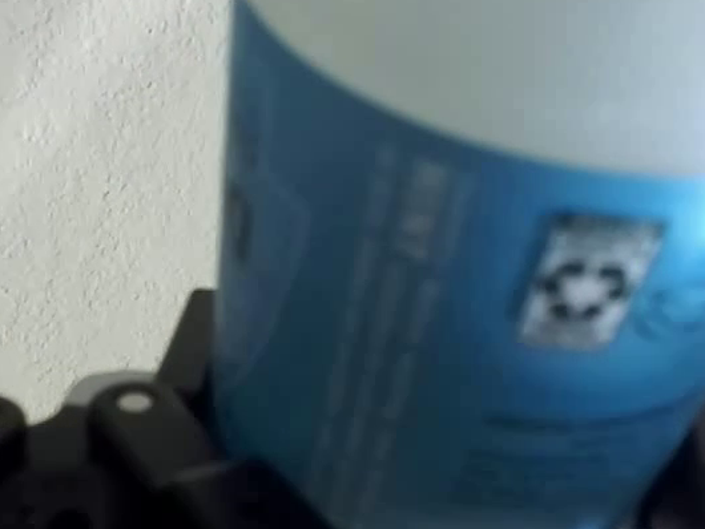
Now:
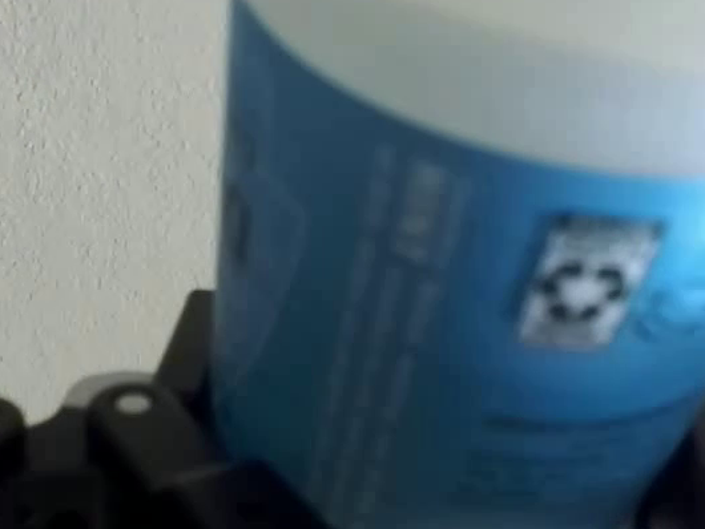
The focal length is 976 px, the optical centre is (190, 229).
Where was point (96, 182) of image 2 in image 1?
[155, 294]
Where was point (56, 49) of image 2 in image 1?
[154, 154]
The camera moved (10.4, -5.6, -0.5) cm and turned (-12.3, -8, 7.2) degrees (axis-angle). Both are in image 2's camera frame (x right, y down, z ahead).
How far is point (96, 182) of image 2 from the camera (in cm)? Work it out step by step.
Match in image 1: (155, 294)
Lens distortion: small
Without the rotation = (155, 294) rotated by (12.3, 8, -7.2) degrees = (287, 79)
Disparity in x = 287 - 96 = 191 px
Pixels from centre = 287 - 190 = 97 px
Depth = (focal length * move right - pixels from centre * move ahead) / disparity = (976 * 10.4 - 97 * (-0.5)) / 191 = (10150.4 - (-48.5)) / 191 = 10198.9 / 191 = 53.4 cm
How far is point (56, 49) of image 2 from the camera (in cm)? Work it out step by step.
Match in image 1: (154, 154)
Lens distortion: small
Without the rotation = (154, 154) rotated by (12.3, 8, -7.2) degrees = (269, -68)
Disparity in x = 269 - 56 = 213 px
Pixels from centre = 269 - 190 = 79 px
Depth = (focal length * move right - pixels from centre * move ahead) / disparity = (976 * 10.4 - 79 * (-0.5)) / 213 = (10150.4 - (-39.5)) / 213 = 10189.9 / 213 = 47.8 cm
